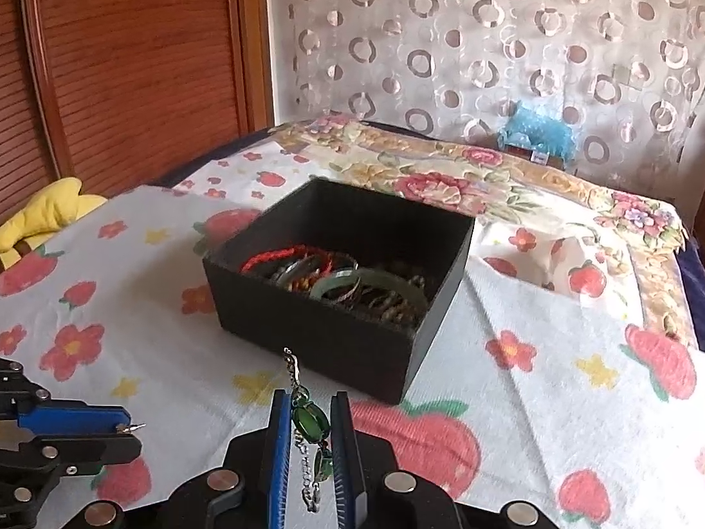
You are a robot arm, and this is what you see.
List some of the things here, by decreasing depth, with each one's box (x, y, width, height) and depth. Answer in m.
- blue plastic bag: [497, 103, 79, 61]; 1.552 m
- jade bangle: [309, 268, 120, 48]; 0.247 m
- black box: [203, 178, 270, 226]; 0.188 m

